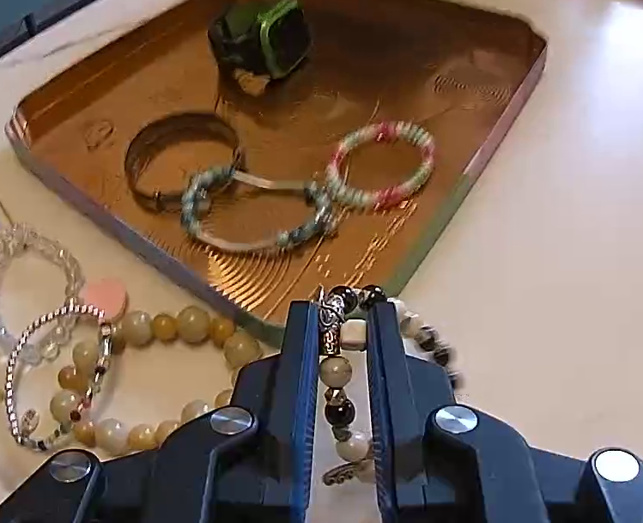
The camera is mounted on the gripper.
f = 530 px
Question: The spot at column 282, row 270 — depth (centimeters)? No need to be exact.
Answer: 21 centimeters

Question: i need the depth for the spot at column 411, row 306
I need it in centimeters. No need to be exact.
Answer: 20 centimeters

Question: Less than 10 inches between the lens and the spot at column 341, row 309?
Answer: yes

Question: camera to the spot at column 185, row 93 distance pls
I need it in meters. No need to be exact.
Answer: 0.30 meters

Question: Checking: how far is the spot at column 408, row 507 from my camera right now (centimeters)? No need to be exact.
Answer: 7 centimeters

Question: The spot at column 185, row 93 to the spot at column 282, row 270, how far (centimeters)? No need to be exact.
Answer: 15 centimeters

